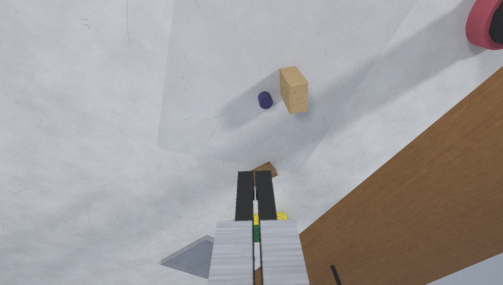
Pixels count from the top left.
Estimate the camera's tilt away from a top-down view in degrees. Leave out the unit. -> 39
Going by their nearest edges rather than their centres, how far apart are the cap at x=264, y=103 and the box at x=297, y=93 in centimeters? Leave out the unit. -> 1.3
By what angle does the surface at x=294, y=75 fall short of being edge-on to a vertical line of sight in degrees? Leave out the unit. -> 0
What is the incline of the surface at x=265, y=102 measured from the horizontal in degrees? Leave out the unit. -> 0
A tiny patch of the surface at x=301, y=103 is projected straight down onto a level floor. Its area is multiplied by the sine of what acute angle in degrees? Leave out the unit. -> 90
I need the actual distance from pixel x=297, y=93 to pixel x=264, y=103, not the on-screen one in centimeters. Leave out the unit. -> 5.4
